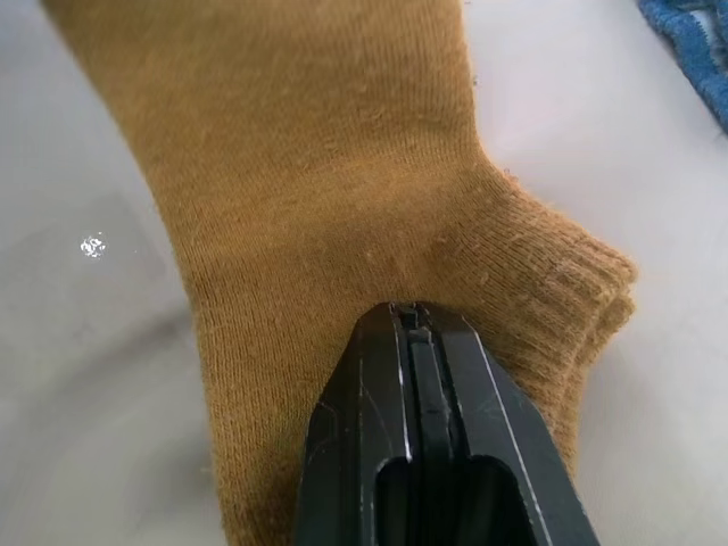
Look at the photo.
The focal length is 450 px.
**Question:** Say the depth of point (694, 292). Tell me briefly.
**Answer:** The range from the camera to point (694, 292) is 109 mm.

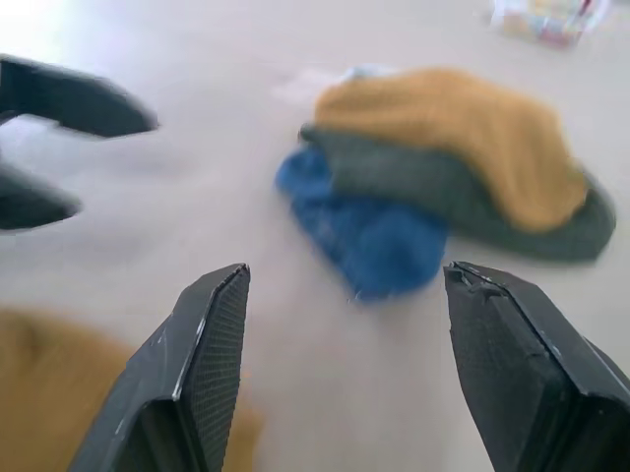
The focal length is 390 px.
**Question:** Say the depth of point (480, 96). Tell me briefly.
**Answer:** The range from the camera to point (480, 96) is 214 mm.

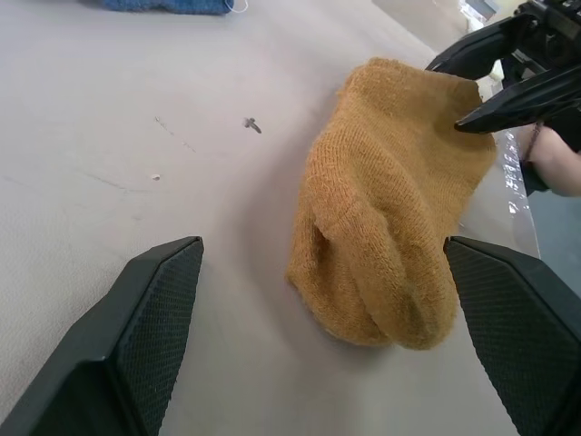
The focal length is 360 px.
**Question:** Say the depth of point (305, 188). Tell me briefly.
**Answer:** The range from the camera to point (305, 188) is 113 mm.

